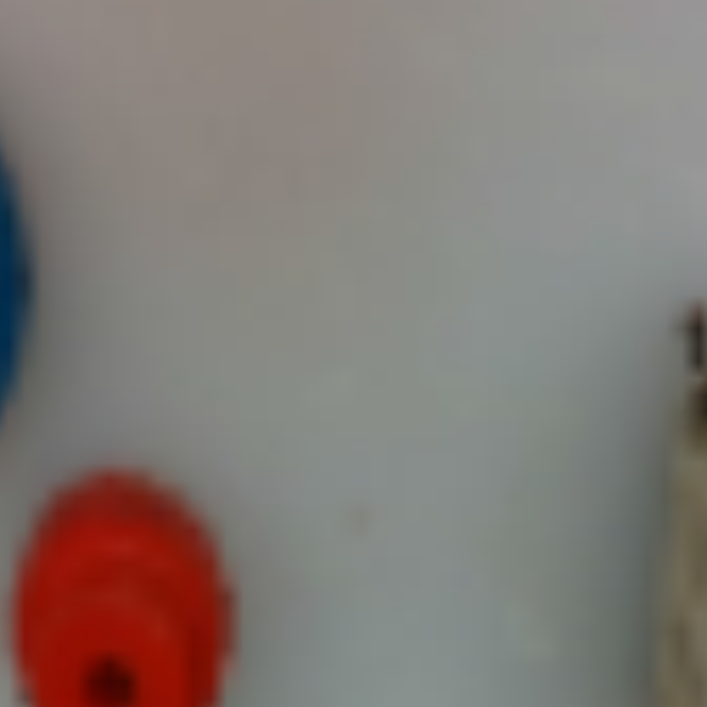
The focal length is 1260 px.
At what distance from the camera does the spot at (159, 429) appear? 9.3 inches.
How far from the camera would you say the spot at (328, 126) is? 8.8 inches.
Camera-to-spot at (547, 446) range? 9.5 inches.
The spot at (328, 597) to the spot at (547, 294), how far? 2.9 inches.
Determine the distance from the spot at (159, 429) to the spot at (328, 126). 2.6 inches.
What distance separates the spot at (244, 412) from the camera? 9.3 inches.
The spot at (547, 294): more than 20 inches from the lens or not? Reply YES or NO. NO.
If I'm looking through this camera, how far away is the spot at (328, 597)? 9.6 inches.
